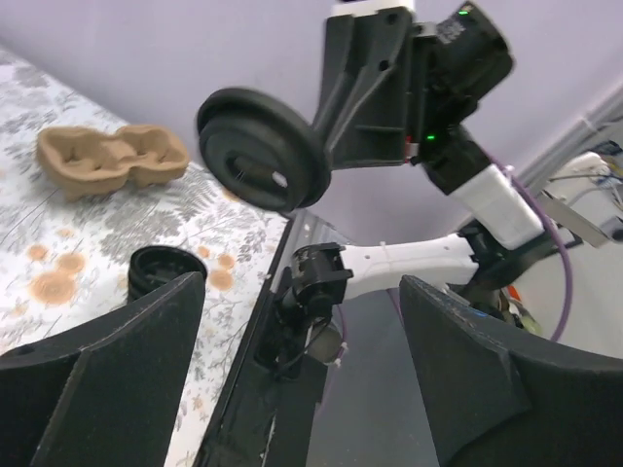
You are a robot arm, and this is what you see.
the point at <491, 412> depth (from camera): 76 millimetres
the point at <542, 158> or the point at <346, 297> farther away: the point at <542, 158>
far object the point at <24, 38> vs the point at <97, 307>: the point at <24, 38>
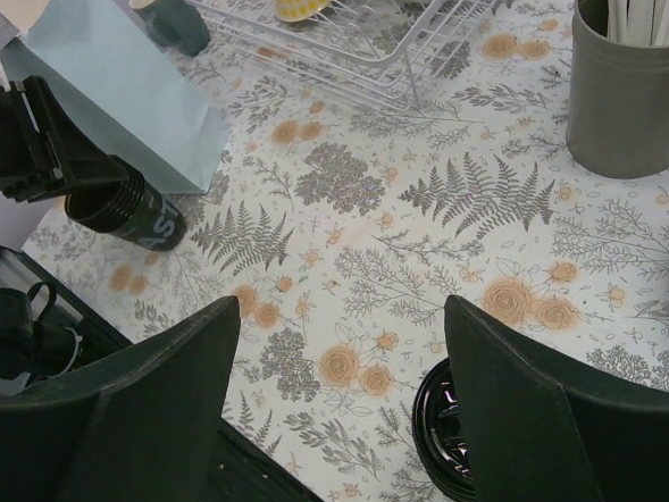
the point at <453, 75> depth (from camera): 530 millimetres
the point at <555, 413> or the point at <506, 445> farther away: the point at <506, 445>
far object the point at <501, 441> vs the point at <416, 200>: the point at <416, 200>
